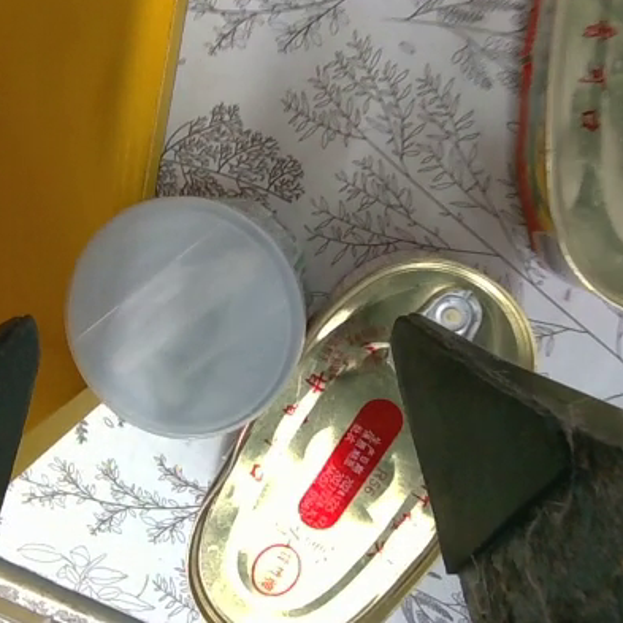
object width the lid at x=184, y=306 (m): 0.07
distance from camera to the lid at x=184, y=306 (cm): 17
